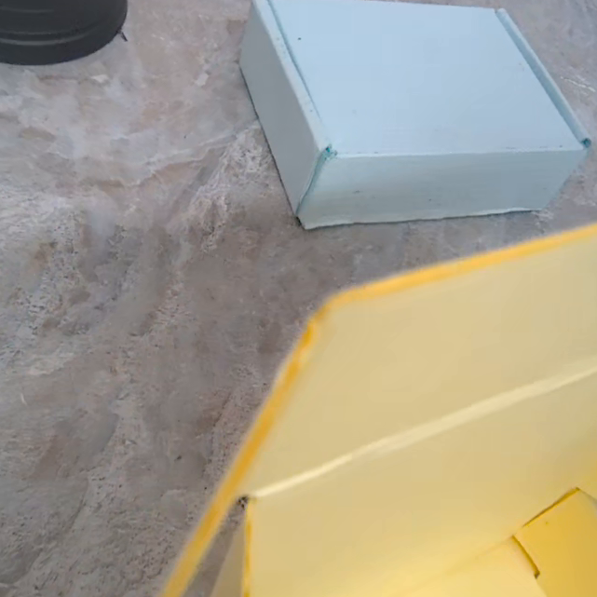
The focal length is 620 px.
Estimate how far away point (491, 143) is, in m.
0.300
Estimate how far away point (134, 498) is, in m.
0.220
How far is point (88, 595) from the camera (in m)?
0.202
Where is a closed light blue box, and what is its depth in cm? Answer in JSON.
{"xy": [408, 110], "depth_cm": 29.7}
